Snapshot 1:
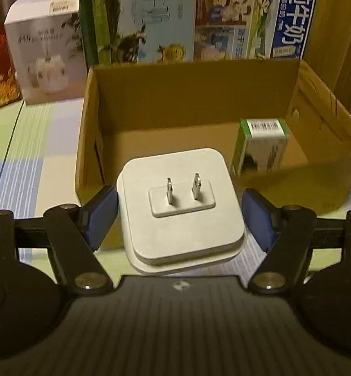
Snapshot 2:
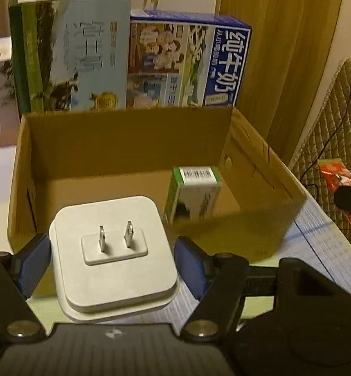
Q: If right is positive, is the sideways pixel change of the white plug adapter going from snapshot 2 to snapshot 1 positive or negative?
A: Positive.
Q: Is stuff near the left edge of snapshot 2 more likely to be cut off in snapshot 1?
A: No.
